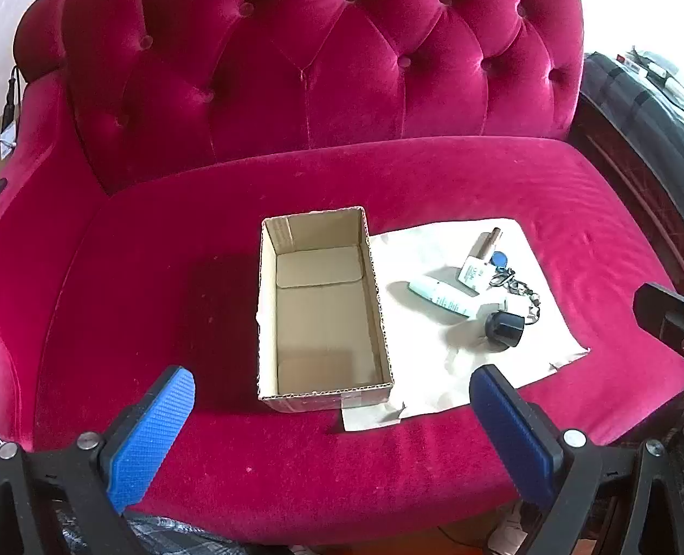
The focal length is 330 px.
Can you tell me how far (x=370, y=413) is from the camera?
316 millimetres

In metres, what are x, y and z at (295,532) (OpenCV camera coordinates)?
(-0.044, 0.255, 0.256)

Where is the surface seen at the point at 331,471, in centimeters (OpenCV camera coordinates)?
(-0.9, 19.0, 28.5)

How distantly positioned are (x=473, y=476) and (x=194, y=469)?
0.286 m

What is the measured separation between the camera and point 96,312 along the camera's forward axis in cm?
39.6

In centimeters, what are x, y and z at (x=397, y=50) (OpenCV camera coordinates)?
(8.9, -35.2, 42.3)

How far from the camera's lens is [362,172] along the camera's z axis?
521 millimetres

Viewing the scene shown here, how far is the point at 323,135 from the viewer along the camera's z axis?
1.788 ft

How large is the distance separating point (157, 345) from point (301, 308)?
0.631 feet

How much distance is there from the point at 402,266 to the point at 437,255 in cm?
5.2

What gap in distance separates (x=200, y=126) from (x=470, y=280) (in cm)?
46.5

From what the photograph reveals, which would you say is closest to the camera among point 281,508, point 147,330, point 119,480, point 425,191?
point 119,480

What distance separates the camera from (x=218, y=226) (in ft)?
1.545

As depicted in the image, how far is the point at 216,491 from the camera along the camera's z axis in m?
0.271

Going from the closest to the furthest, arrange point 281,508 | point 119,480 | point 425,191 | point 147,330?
1. point 119,480
2. point 281,508
3. point 147,330
4. point 425,191

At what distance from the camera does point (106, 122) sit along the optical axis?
16.05 inches

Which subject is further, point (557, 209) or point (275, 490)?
point (557, 209)

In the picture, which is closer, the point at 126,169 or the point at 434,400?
the point at 434,400

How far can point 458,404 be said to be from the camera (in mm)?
317

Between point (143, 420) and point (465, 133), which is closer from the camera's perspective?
point (143, 420)

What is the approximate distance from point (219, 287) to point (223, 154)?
0.846 ft

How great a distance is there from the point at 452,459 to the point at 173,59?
0.619 metres

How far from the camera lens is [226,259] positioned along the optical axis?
1.432 ft
